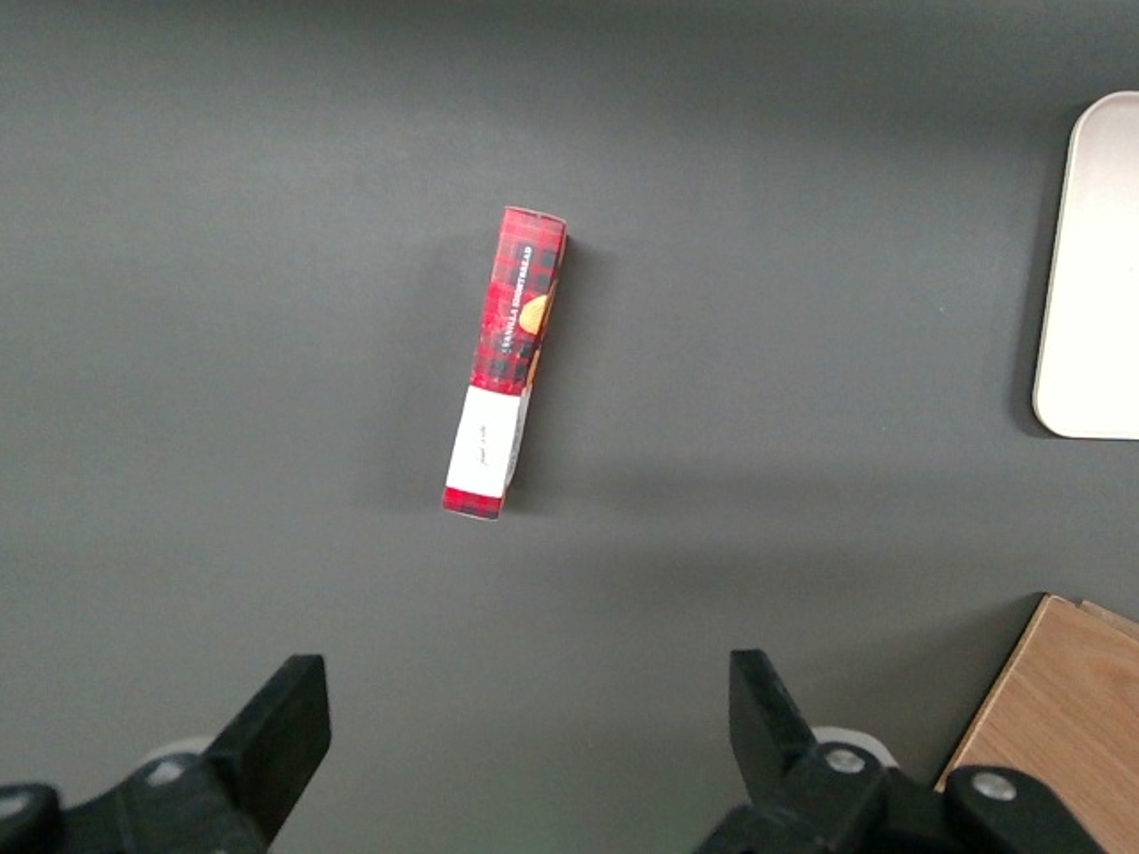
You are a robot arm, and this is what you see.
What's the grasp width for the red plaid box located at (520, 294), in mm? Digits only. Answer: 43
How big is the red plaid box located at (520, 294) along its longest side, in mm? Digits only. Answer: 222
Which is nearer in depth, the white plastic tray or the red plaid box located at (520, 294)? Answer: red plaid box
